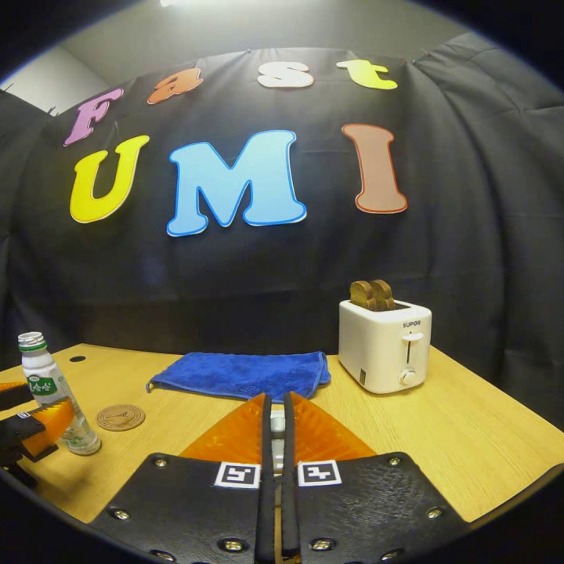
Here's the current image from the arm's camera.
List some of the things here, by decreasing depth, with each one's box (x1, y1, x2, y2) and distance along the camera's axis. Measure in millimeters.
- orange letter: [342, 124, 407, 213], 588 mm
- blue letter: [167, 130, 306, 237], 584 mm
- yellow letter: [70, 136, 150, 223], 580 mm
- blue towel: [146, 352, 330, 403], 452 mm
- white toaster: [338, 300, 432, 394], 363 mm
- round wooden coaster: [96, 404, 145, 431], 304 mm

